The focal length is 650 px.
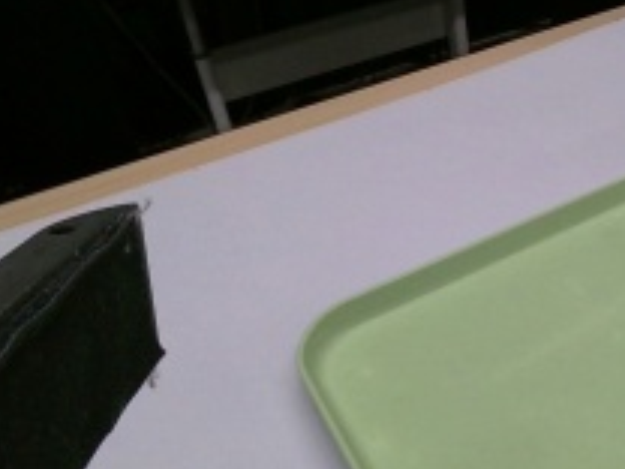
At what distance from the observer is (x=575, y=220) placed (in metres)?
0.321

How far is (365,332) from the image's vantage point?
0.961ft

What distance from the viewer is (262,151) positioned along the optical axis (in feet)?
1.597

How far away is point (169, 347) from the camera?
32.1 cm

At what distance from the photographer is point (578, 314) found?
10.59 inches

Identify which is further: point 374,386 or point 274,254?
point 274,254

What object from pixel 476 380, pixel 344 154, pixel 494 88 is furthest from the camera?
pixel 494 88

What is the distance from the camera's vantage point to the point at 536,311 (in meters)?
0.278

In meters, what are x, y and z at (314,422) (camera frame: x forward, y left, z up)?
(0.260, -0.002, -0.074)

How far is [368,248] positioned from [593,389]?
149mm

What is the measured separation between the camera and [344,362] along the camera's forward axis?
0.281m

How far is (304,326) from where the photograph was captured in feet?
1.017

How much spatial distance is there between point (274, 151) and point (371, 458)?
0.287m

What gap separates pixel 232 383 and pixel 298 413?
38 mm

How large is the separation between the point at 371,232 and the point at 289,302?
66 millimetres

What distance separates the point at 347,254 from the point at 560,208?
0.114 meters

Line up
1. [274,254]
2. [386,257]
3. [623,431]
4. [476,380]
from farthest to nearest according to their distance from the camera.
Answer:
[274,254]
[386,257]
[476,380]
[623,431]

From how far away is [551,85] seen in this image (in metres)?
0.481

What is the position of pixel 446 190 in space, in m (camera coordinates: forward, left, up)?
(0.384, -0.081, 0.026)

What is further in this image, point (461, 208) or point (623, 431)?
point (461, 208)

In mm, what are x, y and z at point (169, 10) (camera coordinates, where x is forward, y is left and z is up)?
(1961, 403, 648)

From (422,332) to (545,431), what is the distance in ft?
0.242

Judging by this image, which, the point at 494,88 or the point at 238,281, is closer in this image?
the point at 238,281
